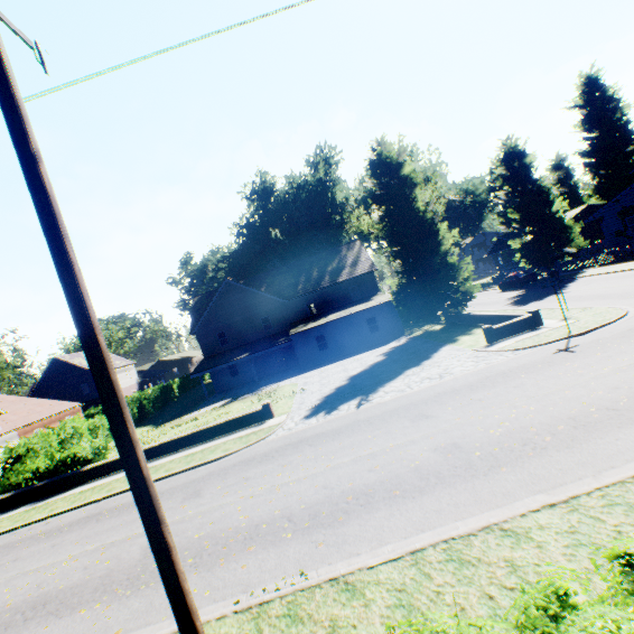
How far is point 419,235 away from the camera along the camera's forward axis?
2729 centimetres

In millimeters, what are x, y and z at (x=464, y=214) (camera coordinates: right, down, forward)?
(28075, -19661, 68506)

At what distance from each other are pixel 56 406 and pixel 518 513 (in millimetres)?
53432

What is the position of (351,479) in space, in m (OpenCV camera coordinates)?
(0.88, 4.23, 9.38)

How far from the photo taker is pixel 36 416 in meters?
40.9

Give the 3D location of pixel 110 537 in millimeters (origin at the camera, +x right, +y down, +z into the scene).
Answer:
(-6332, 6719, 10986)

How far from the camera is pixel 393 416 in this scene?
1295 centimetres

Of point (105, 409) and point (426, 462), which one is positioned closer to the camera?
point (105, 409)

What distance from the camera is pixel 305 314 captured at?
1514 inches

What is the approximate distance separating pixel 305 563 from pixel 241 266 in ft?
161

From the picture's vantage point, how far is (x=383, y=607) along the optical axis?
16.9 ft

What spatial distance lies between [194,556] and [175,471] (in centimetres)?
752

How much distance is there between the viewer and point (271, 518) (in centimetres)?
885

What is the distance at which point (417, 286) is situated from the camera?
26.6 meters

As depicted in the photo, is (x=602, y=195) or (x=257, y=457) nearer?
(x=257, y=457)

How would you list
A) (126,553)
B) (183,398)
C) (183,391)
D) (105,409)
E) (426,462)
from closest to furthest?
(105,409)
(426,462)
(126,553)
(183,398)
(183,391)

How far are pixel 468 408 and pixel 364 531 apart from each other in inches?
231

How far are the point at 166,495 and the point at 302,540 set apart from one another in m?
7.61

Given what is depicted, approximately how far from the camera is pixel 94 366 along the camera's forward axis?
365 centimetres

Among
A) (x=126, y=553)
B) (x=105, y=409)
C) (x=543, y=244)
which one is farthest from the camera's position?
(x=543, y=244)

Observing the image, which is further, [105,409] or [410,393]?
[410,393]

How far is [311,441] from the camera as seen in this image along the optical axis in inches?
519

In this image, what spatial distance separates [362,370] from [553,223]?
94.0 ft
